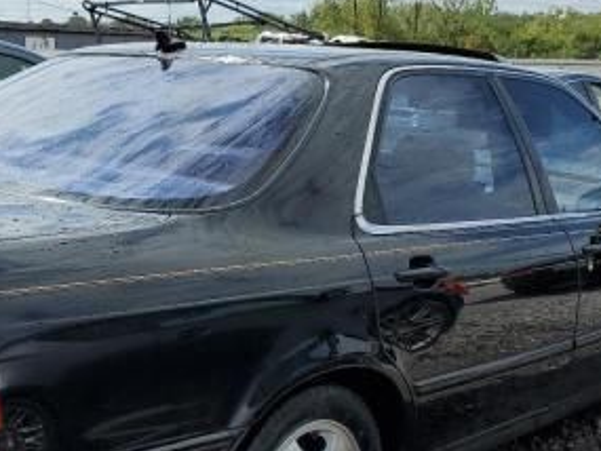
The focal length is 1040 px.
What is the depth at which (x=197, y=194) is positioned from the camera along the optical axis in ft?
8.45

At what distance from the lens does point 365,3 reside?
5514 cm

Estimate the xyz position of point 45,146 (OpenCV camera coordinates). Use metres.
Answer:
(-0.72, -0.23, 2.92)

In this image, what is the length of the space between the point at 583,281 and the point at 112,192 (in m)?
1.80

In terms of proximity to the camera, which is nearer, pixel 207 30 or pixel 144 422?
pixel 144 422

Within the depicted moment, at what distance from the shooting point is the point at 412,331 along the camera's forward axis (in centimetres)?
290

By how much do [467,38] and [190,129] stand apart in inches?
2214

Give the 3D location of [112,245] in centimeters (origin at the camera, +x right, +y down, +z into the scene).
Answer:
(-41, 4, 226)

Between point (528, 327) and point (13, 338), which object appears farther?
point (528, 327)

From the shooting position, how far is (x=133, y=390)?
2158mm

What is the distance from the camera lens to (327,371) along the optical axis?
262 cm

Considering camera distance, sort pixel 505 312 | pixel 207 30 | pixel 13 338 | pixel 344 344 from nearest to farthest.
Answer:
pixel 13 338
pixel 344 344
pixel 505 312
pixel 207 30

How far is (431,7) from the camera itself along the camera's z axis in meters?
57.4

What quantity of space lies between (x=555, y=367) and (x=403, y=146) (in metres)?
1.06

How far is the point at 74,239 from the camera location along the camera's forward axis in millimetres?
2229

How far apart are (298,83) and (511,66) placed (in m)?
1.08

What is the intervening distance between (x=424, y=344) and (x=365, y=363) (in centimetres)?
29

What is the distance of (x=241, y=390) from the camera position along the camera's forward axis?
7.81ft

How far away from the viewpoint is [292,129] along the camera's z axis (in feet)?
9.08

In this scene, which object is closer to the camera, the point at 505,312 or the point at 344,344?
the point at 344,344

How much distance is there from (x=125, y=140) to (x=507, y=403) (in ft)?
4.95

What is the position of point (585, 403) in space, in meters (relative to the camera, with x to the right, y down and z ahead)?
(1.04, 0.66, 3.93)

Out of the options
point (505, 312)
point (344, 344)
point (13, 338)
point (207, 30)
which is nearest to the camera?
point (13, 338)
